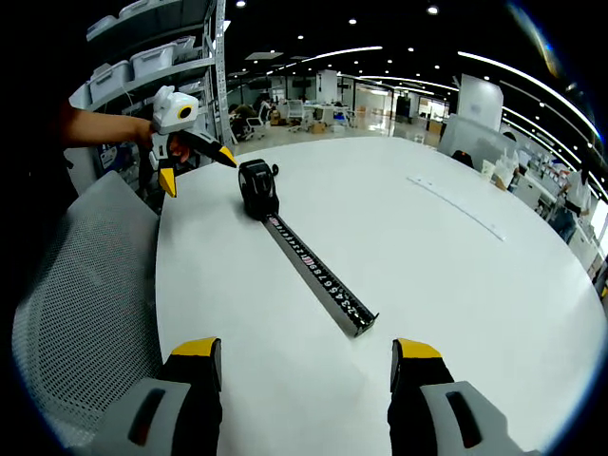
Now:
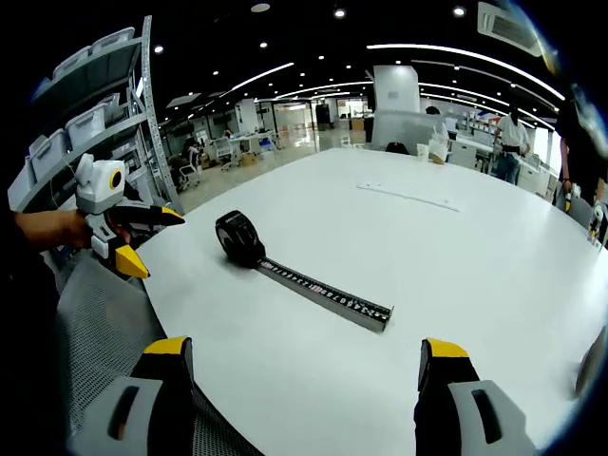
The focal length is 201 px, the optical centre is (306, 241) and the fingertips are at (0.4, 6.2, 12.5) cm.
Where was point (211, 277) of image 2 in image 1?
[219, 217]
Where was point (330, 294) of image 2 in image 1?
[318, 272]
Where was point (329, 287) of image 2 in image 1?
[321, 263]
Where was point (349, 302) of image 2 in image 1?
[333, 288]
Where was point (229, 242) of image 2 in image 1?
[244, 188]
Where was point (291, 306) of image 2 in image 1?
[275, 269]
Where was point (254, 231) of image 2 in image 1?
[272, 183]
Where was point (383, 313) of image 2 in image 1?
[364, 316]
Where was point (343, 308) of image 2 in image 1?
[324, 292]
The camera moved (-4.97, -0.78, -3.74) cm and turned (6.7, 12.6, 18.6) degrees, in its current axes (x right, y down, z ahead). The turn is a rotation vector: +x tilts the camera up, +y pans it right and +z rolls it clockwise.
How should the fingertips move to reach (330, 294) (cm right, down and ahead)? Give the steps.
Match in image 1: (318, 272)
Lens distortion: small
Without the rotation = (318, 272) rotated by (-6.7, -12.6, -18.6) degrees = (288, 298)
Disparity in x = 288 − 330 = -42 px
Pixels from centre = 288 − 306 = -18 px
Depth = (focal length × move right − pixels from centre × move ahead) / disparity = (201 × (-4.97) − (-18) × (-3.74)) / (-42) = (-998.97 − 67.32) / (-42) = -1066.29 / (-42) = 25.4 cm
Right of the camera ≈ 3.0 cm
Down from the camera ≈ 7.0 cm
Offset = (right, down, depth) − fingertips = (3.0, 7.0, 25.4) − (0.4, 6.2, 12.5) = (2.6, 0.8, 12.9) cm
Between the fingers? no
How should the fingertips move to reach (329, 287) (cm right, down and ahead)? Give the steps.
Match in image 1: (321, 263)
Lens distortion: small
Without the rotation = (321, 263) rotated by (-6.7, -12.6, -18.6) degrees = (287, 288)
Disparity in x = 287 − 329 = -42 px
Pixels from centre = 287 − 306 = -19 px
Depth = (focal length × move right − pixels from centre × move ahead) / disparity = (201 × (-4.97) − (-19) × (-3.74)) / (-42) = (-998.97 − 71.06) / (-42) = -1070.03 / (-42) = 25.5 cm
Right of the camera ≈ 2.9 cm
Down from the camera ≈ 6.0 cm
Offset = (right, down, depth) − fingertips = (2.9, 6.0, 25.5) − (0.4, 6.2, 12.5) = (2.5, -0.2, 13.0) cm
Between the fingers? no
